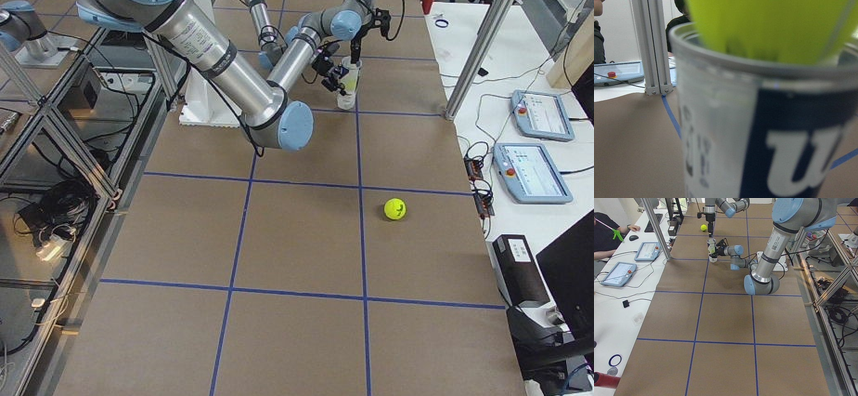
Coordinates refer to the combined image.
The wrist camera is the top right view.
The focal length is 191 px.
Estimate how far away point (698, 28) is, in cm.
17.1
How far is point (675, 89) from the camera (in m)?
0.543
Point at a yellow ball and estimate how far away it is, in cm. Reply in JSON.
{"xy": [771, 29], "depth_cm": 14.0}
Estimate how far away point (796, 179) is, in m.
0.167
